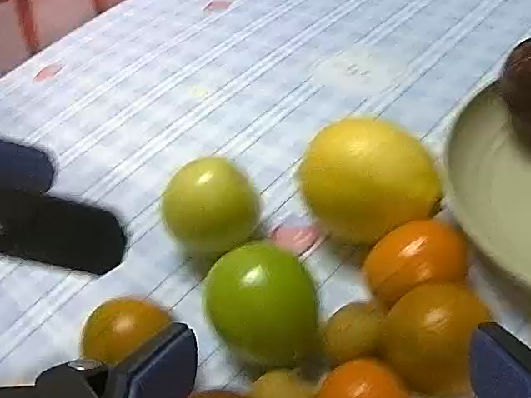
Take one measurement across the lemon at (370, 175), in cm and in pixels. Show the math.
True span: about 5.7 cm
Endpoints: (308, 209), (425, 146)
Span in pixels = sqrt((425 - 308)^2 + (209 - 146)^2) = 133 px
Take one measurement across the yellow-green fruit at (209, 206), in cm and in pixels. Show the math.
True span: about 4.3 cm
Endpoints: (170, 233), (248, 181)
Span in pixels = sqrt((248 - 170)^2 + (233 - 181)^2) = 94 px
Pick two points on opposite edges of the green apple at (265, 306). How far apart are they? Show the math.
True span: about 4.5 cm
Endpoints: (204, 314), (319, 300)
Span in pixels = sqrt((319 - 204)^2 + (314 - 300)^2) = 116 px
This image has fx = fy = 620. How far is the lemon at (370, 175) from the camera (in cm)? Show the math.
Depth = focal length * true span / span in pixels = 620 * 5.7 / 133 = 26.6 cm
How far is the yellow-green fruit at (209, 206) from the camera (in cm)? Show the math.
Depth = focal length * true span / span in pixels = 620 * 4.3 / 94 = 28.4 cm
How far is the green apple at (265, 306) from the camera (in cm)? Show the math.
Depth = focal length * true span / span in pixels = 620 * 4.5 / 116 = 24.1 cm
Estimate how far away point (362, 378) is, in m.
0.20
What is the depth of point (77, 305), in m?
0.28
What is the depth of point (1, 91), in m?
0.47
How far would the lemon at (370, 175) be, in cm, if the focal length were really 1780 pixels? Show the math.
Depth = focal length * true span / span in pixels = 1780 * 5.7 / 133 = 76.3 cm
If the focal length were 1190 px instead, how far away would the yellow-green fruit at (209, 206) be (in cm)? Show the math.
Depth = focal length * true span / span in pixels = 1190 * 4.3 / 94 = 54.4 cm
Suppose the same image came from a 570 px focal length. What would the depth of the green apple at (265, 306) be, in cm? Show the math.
Depth = focal length * true span / span in pixels = 570 * 4.5 / 116 = 22.1 cm
